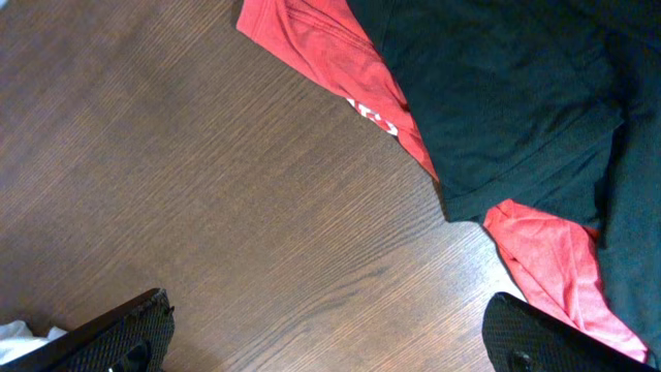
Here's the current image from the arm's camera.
**Question:** Which lies nearer to the arm's fingertips, the red garment near <306, 30> or the white fabric near <19, 342>?
(A) the red garment (B) the white fabric
**Answer:** (A) the red garment

